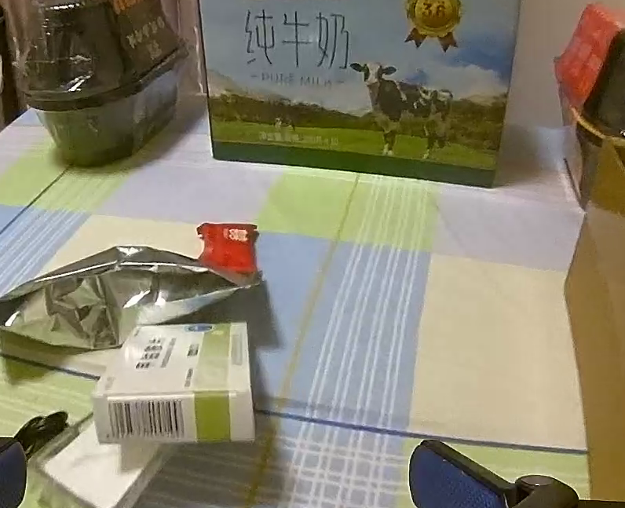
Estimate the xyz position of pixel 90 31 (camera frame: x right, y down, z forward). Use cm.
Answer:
(-18.6, -19.9, 46.2)

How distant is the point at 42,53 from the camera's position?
18.09 inches

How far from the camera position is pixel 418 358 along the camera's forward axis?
360 mm

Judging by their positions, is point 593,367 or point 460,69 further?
point 460,69

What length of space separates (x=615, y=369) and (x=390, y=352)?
0.465 feet

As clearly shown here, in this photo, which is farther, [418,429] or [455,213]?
[455,213]

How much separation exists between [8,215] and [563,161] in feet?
1.82

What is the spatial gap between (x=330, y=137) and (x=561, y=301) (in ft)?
0.80

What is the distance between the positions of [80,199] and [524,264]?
0.38m

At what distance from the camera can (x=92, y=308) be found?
0.34 metres

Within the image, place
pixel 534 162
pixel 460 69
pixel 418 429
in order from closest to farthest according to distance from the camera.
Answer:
pixel 418 429
pixel 460 69
pixel 534 162

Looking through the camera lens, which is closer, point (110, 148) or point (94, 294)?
point (94, 294)

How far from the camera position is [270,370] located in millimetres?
348

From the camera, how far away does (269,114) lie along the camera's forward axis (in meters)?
0.52

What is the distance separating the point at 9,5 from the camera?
4.398 feet

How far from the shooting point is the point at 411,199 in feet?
1.67

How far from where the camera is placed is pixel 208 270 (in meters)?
0.33

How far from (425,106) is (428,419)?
0.28 metres

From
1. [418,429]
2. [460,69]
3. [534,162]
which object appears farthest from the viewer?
[534,162]

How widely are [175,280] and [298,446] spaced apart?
0.12 metres

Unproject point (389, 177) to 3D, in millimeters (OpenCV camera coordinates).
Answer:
(72, -71, 536)

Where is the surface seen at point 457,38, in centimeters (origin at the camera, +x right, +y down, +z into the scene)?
(12.3, -17.6, 45.1)

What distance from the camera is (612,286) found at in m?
0.30
